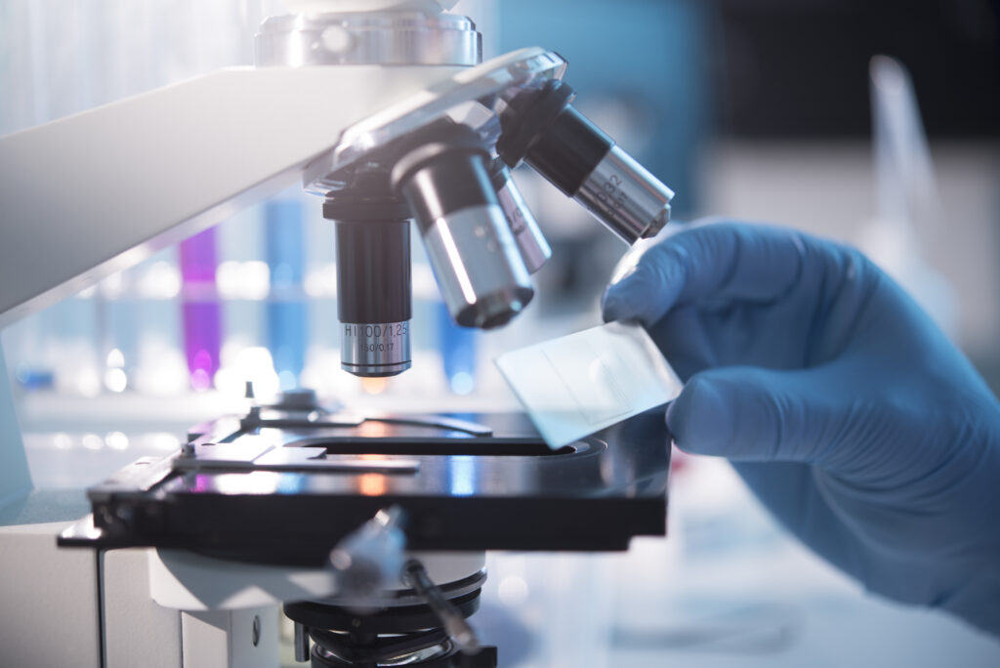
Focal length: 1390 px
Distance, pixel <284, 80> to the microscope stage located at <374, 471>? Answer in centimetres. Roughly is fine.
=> 9
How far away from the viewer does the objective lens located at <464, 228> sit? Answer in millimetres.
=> 275
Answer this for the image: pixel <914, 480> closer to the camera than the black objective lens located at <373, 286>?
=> No
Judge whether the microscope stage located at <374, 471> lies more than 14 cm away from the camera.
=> Yes
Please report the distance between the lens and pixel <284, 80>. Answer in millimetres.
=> 301
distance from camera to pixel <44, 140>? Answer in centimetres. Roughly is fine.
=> 31
